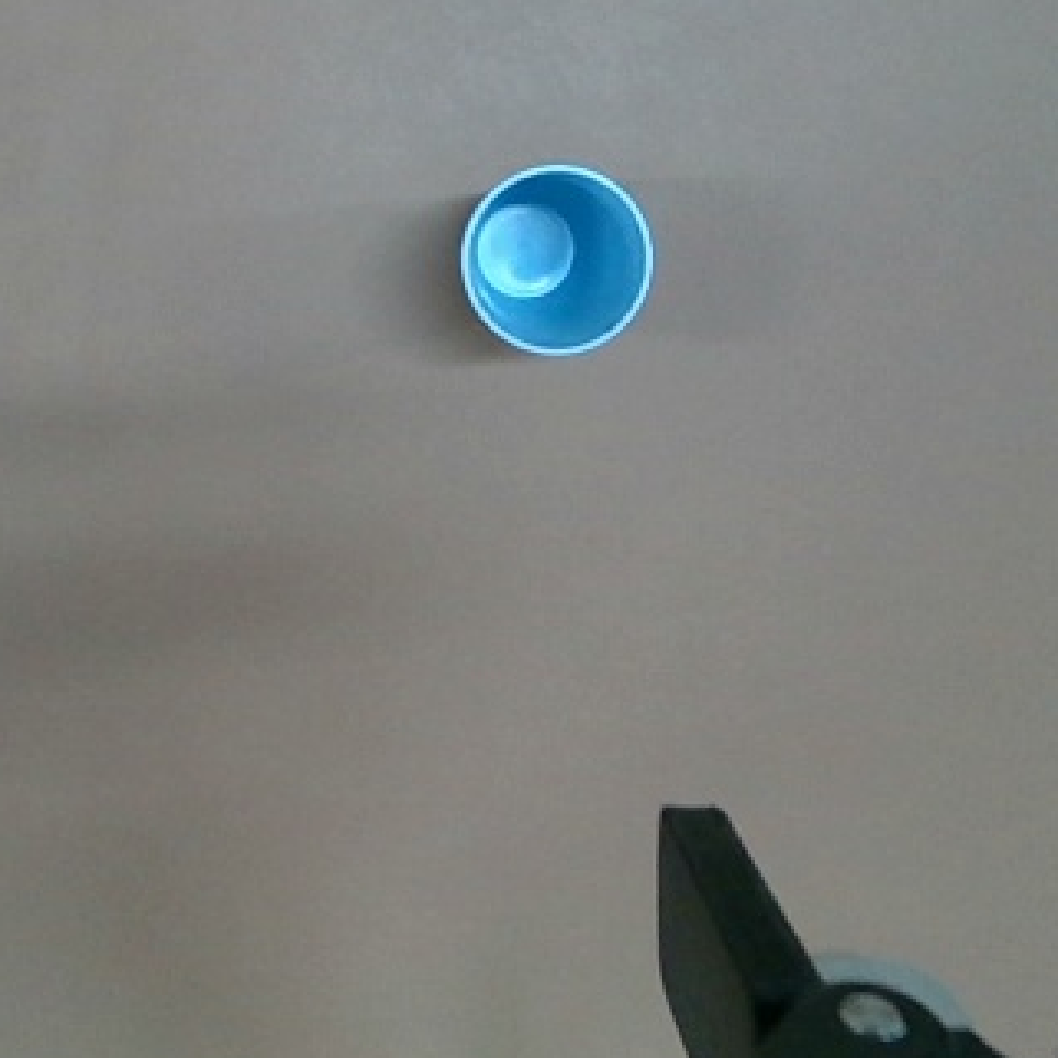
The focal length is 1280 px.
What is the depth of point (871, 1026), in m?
0.10
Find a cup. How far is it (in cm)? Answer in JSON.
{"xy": [552, 245], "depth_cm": 62.1}
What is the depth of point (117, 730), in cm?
66.6
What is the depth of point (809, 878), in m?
0.68
